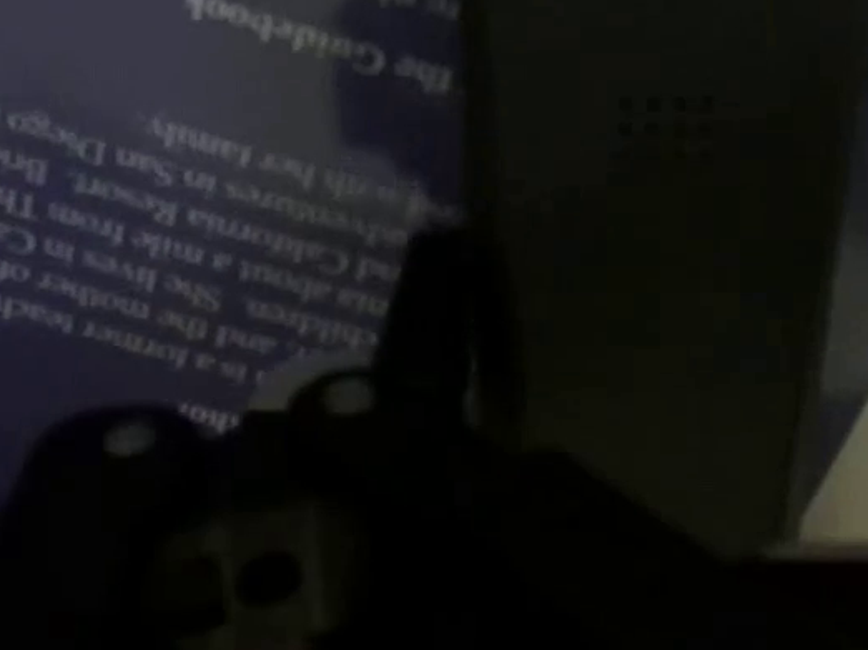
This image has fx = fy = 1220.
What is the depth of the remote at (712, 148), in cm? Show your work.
True span ≈ 4.6 cm
Endpoints: (463, 148), (852, 148)
Span in the image = 852 - 463 = 389 px
Depth = focal length × true span / span in the image = 1220 × 4.6 / 389 = 14.4 cm
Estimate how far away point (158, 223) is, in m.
0.161
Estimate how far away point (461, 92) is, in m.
0.151
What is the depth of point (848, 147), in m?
0.145
